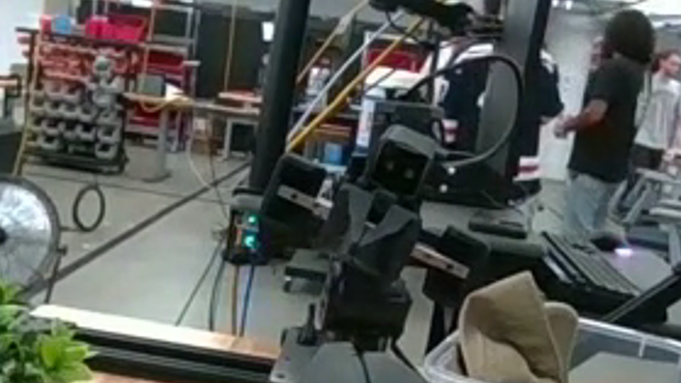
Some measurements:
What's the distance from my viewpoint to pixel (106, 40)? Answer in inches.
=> 183.0 in.
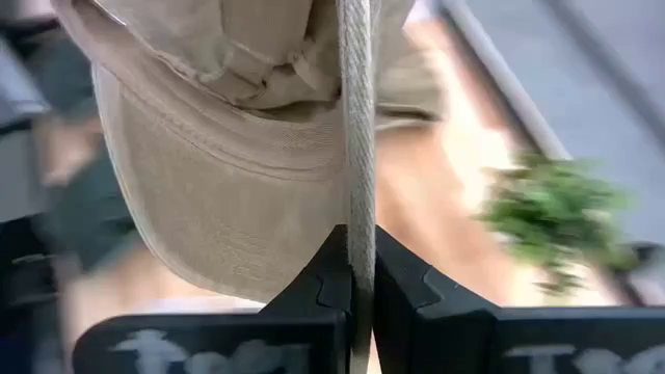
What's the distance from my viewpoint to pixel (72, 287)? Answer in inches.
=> 19.4 in.
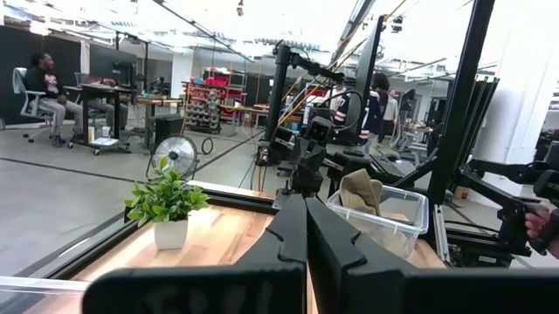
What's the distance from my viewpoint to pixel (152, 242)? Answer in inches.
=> 21.8 in.
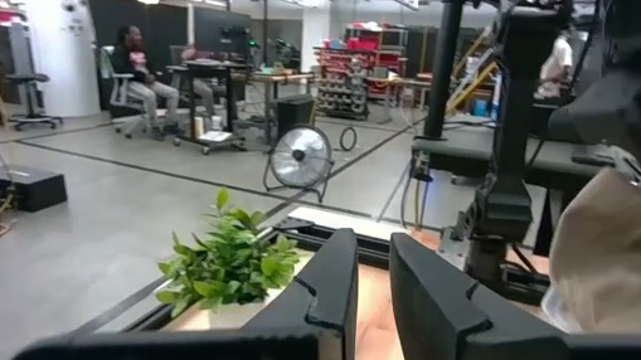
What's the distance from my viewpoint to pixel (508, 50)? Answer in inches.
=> 20.6 in.
